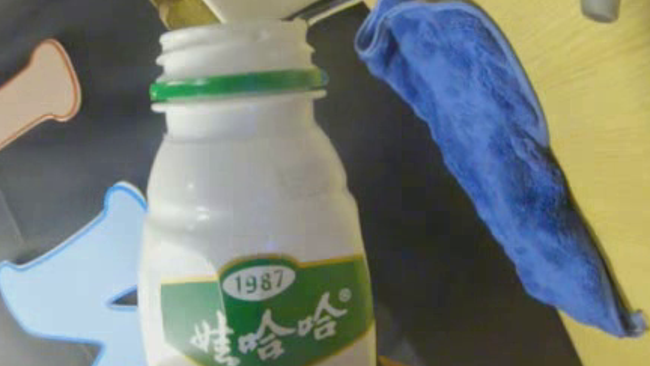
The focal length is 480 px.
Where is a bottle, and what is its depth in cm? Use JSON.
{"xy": [253, 280], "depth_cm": 9.3}
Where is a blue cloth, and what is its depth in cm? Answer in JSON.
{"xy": [434, 47], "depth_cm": 38.0}
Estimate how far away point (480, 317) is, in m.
0.54
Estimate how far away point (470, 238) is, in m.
0.54
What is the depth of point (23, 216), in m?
0.65
